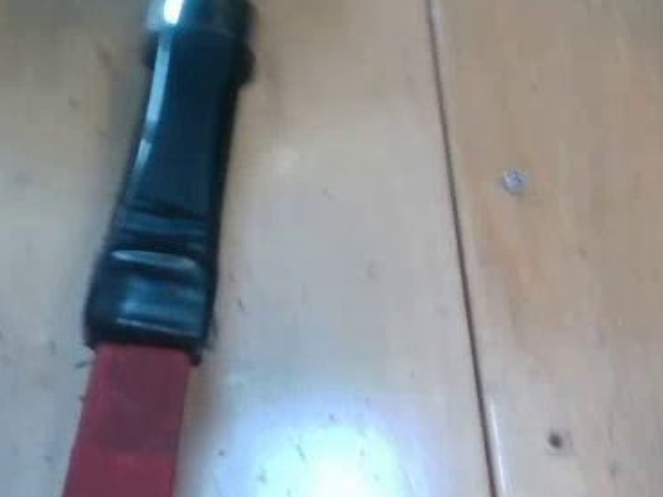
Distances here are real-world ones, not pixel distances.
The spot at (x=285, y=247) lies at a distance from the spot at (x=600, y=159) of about 0.088 metres.
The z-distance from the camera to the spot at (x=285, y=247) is 0.289 metres.
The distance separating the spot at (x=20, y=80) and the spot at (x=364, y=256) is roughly 0.109 metres.
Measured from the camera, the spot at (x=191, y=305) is 0.241 metres away.
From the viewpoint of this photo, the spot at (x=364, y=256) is 0.289 metres away.
